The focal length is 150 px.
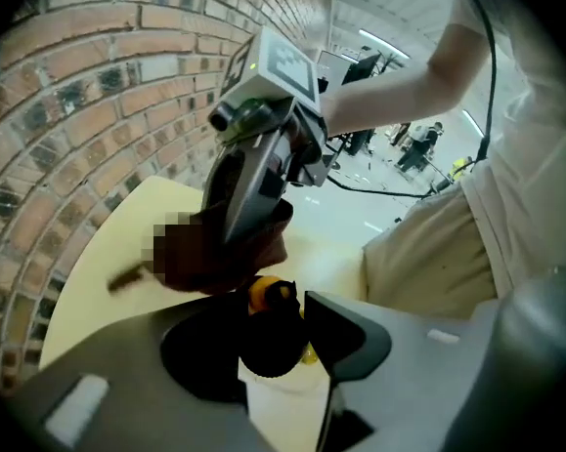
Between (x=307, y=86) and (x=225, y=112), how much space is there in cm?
7.4

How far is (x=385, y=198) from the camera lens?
2036 mm

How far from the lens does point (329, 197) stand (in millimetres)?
1652

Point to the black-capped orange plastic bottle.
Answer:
(273, 343)

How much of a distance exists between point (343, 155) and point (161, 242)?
9.565 feet

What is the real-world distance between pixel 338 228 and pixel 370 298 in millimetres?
1228

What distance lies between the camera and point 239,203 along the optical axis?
0.313 ft

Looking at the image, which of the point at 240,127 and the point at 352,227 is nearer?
the point at 240,127

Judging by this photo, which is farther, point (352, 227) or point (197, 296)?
point (352, 227)

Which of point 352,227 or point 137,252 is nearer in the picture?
point 137,252

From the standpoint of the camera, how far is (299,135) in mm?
108

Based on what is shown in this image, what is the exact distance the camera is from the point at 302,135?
107mm

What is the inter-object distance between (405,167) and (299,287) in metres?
4.15

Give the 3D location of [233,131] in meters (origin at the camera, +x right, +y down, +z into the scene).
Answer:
(-0.045, -0.088, 0.116)

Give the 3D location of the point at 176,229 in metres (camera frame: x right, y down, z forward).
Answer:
(-0.073, 0.003, 0.087)

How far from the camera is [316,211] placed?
1.47 m

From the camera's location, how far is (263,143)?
0.317 ft

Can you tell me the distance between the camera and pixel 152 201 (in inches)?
10.49
